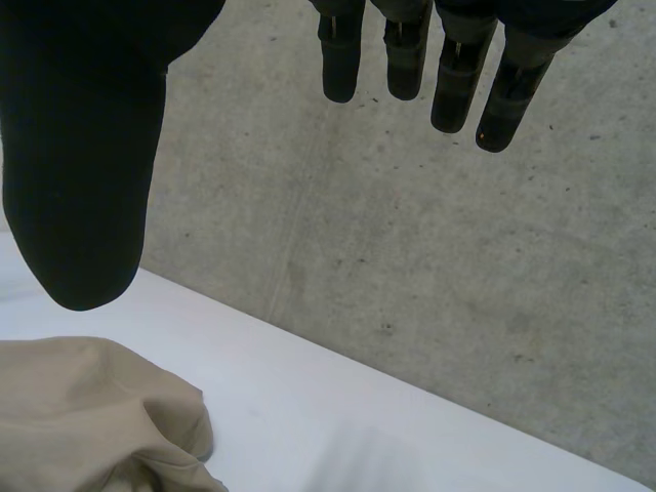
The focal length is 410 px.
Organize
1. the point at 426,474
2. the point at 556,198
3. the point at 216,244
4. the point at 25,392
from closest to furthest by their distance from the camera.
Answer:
the point at 25,392, the point at 426,474, the point at 556,198, the point at 216,244

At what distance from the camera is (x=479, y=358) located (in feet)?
2.071

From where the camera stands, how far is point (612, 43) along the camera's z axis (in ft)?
1.810

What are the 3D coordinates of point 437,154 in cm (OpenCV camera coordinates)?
(17.7, -13.9, 63.2)

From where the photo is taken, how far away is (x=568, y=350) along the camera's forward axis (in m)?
0.591

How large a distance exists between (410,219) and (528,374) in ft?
0.972

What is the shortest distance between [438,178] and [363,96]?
0.601 feet

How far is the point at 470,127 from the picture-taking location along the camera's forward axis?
613 millimetres

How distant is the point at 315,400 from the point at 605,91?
58.1 cm

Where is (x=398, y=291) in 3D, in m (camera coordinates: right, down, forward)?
(0.121, 0.081, 0.666)

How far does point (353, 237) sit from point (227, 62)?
398 mm

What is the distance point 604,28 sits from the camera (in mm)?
554

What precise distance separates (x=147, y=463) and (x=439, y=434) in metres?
0.408

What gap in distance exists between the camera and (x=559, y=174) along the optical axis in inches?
22.86

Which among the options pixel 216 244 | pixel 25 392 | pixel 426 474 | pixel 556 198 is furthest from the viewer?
pixel 216 244

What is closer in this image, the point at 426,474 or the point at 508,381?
the point at 426,474

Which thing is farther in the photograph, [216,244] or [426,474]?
[216,244]

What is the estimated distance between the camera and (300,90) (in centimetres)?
69.7

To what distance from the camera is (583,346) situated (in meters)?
0.585

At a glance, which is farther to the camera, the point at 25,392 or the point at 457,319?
the point at 457,319

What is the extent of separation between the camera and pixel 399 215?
65.7cm

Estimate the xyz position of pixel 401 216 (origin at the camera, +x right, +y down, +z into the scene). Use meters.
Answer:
(0.125, -0.042, 0.656)

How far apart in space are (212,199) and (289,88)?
9.78 inches
